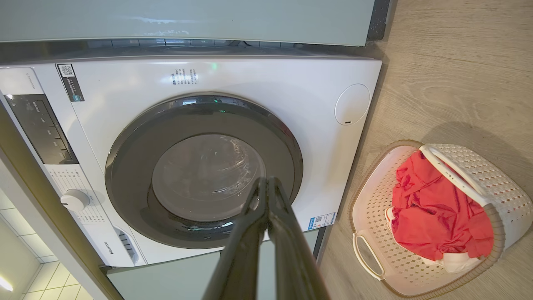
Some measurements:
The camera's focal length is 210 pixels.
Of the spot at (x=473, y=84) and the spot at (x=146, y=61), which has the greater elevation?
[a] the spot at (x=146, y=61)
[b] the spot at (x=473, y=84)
[a]

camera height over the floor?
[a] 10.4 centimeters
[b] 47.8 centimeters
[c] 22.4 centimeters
[b]

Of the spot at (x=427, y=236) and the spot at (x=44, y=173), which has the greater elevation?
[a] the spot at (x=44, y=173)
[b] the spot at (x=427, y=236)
[a]

